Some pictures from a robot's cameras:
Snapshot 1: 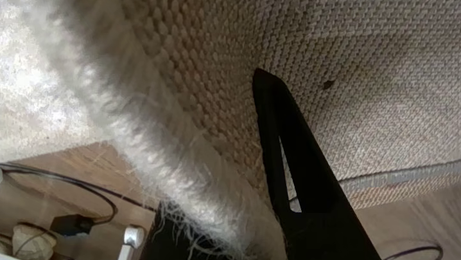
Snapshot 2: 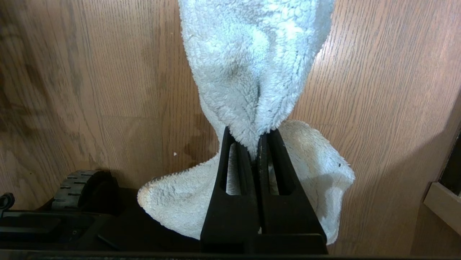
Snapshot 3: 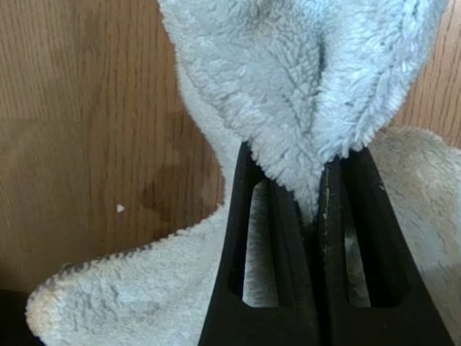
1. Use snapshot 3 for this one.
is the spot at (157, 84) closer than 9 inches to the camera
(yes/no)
No.
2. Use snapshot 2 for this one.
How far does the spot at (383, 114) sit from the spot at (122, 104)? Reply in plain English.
Straight line: 21.2 inches.
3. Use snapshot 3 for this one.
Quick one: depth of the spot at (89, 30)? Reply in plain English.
Roughly 18.4 inches.
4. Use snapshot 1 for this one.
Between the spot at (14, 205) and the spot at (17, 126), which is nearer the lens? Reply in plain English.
That's the spot at (17, 126).
